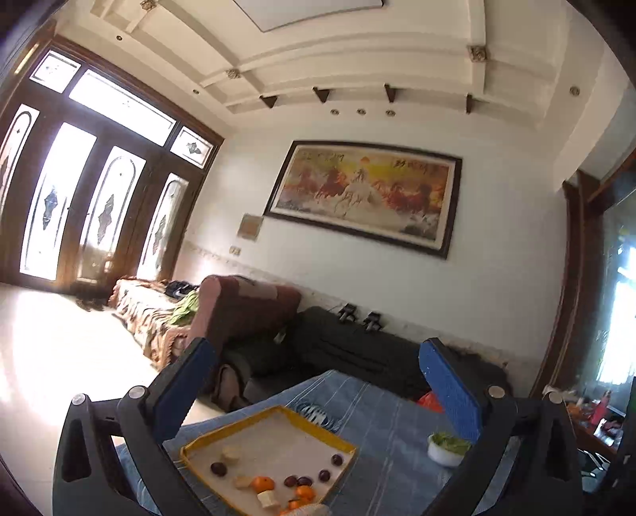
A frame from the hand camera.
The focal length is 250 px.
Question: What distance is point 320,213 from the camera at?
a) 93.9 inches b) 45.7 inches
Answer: a)

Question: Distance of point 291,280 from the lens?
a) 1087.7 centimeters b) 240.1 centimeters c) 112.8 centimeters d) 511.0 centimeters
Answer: b)

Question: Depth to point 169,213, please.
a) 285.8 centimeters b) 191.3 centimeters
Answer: a)

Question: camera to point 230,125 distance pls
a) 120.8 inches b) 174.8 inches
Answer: a)

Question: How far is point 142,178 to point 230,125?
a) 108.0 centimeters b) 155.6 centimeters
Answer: b)

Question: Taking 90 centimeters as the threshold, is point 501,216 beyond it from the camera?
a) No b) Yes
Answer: b)

